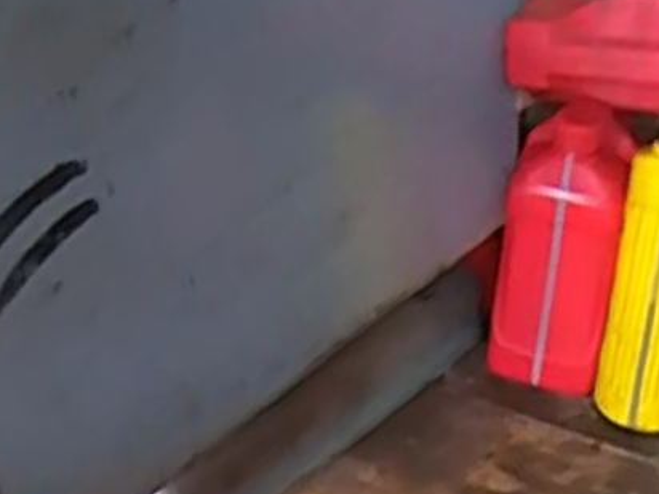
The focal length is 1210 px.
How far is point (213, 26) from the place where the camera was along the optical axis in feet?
2.40

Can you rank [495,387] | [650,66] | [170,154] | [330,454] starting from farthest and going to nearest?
[495,387]
[330,454]
[650,66]
[170,154]

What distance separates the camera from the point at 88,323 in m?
0.70

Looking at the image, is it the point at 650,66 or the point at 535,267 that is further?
the point at 535,267

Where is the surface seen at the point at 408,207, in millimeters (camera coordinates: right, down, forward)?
(64, -32, 976)

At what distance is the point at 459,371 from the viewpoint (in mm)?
1228

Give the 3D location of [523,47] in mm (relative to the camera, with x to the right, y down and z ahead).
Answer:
(165, -170, 1024)

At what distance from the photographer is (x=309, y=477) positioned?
106.9 centimetres

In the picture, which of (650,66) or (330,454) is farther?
(330,454)

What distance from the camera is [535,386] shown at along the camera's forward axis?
1178 millimetres

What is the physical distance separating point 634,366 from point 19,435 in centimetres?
61.7

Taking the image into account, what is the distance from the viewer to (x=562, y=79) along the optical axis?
1.02 metres

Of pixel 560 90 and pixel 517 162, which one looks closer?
pixel 560 90

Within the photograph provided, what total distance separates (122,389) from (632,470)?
1.770 feet

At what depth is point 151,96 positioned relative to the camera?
0.70 meters

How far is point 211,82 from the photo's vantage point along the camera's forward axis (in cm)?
73.8

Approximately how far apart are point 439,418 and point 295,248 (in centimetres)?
38.3

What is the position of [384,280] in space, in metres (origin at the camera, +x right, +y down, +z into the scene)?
(0.044, 0.026, 0.952)

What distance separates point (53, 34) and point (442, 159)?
1.549 feet

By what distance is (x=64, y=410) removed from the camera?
2.297 feet

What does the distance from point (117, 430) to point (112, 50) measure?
0.23 m

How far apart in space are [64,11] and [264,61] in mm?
185

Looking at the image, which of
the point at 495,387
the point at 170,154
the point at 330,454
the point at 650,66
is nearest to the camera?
the point at 170,154
